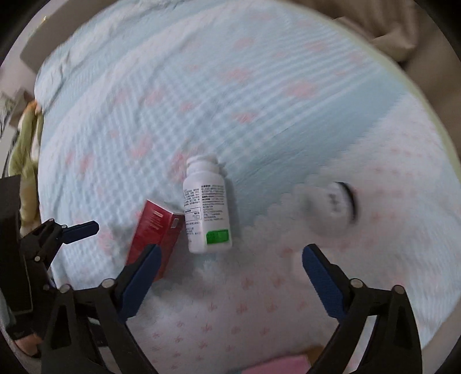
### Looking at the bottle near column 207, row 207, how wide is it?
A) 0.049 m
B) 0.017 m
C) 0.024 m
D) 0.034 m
A

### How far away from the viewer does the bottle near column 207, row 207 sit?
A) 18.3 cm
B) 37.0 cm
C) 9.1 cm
A

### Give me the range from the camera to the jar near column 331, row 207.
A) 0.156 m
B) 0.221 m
A

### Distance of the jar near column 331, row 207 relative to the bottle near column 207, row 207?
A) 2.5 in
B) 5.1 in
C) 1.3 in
B

